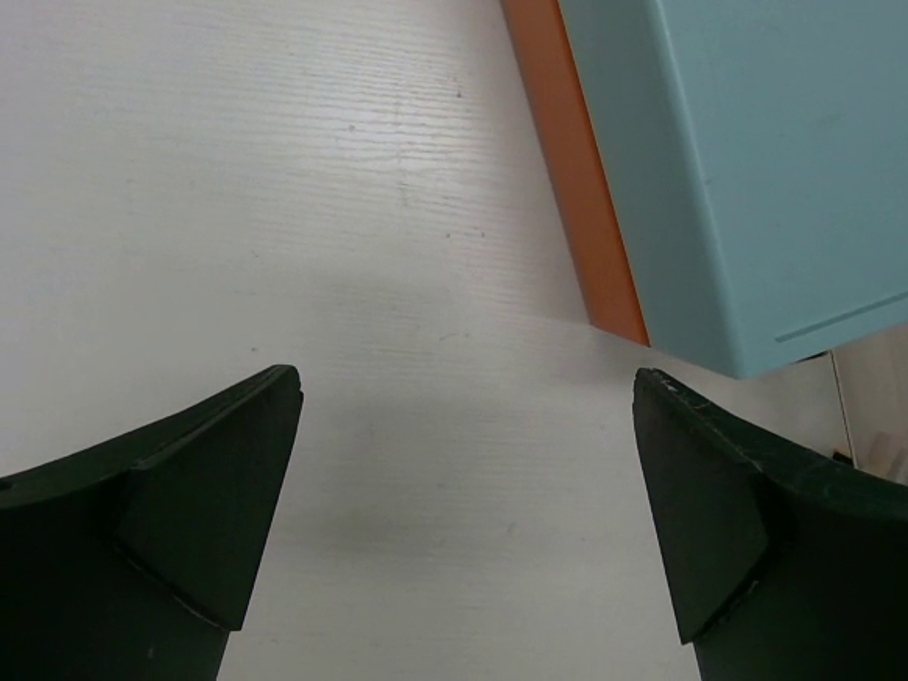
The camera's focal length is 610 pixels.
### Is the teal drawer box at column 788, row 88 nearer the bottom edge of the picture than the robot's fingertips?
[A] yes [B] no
B

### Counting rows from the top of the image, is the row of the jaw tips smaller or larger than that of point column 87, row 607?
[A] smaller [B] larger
A

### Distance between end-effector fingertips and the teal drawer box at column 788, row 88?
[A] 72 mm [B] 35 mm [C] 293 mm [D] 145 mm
D

